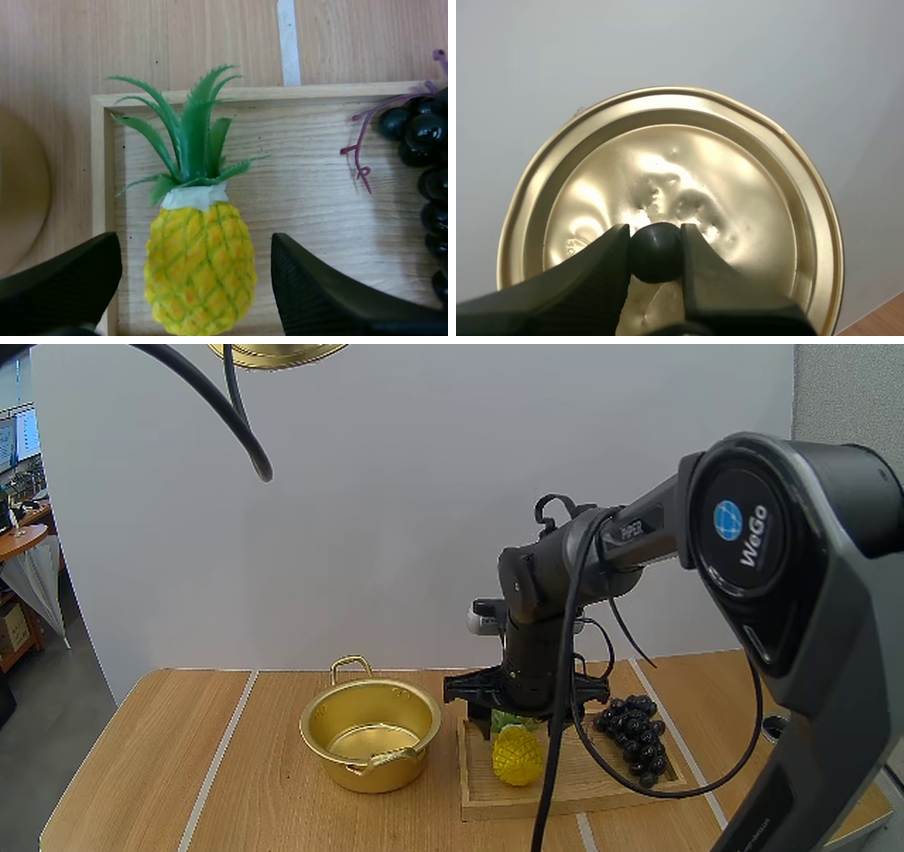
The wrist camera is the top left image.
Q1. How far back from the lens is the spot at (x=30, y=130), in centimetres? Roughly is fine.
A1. ~19cm

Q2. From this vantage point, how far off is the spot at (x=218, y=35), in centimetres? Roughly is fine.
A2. ~19cm

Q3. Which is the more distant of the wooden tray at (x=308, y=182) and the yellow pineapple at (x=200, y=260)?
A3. The wooden tray

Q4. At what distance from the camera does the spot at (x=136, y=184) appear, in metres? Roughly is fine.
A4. ~0.18m

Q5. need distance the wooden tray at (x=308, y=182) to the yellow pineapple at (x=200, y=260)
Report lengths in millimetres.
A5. ~92mm

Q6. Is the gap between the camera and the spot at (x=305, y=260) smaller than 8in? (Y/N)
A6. Y

